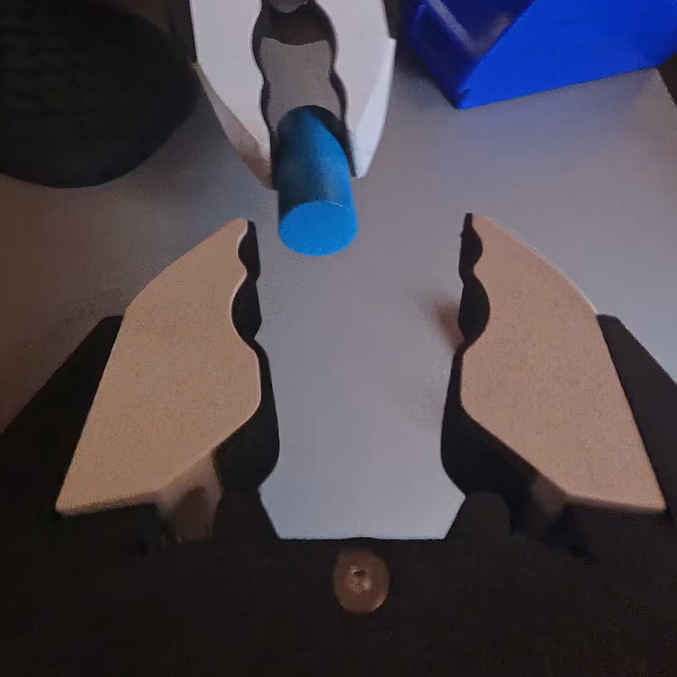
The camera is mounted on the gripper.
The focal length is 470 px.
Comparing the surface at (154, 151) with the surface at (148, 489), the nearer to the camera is the surface at (148, 489).
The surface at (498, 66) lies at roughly 27 centimeters from the camera.
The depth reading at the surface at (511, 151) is 31 centimeters.
